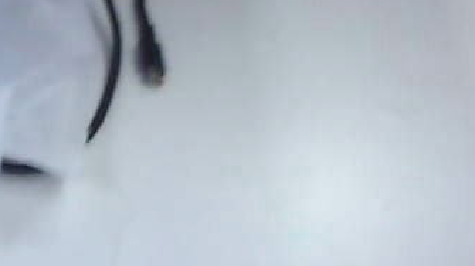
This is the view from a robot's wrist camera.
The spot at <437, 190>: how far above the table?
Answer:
0.0 in
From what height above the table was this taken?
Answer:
8.2 in
